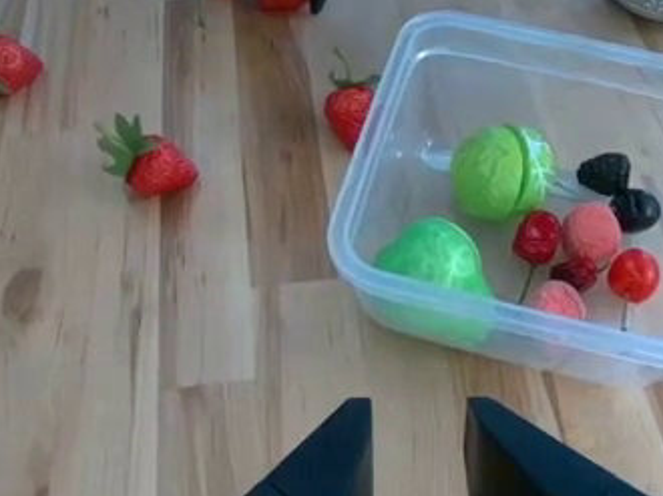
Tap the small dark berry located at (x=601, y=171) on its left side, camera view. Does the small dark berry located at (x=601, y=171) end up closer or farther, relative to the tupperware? farther
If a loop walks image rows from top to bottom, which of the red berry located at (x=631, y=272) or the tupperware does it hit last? the red berry
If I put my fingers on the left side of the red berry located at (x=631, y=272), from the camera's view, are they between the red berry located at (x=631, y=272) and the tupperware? yes
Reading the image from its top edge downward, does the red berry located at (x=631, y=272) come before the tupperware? no
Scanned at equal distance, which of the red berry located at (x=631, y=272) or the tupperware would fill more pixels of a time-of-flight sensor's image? the tupperware
